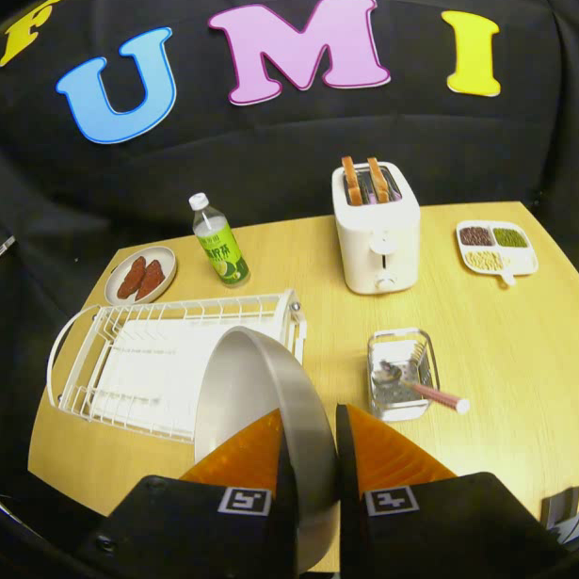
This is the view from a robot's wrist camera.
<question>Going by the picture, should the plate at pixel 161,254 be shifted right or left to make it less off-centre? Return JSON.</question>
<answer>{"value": "right"}</answer>
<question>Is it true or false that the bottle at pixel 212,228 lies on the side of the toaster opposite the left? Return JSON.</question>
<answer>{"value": "false"}</answer>
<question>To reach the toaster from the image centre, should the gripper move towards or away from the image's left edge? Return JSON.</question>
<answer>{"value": "away from"}</answer>
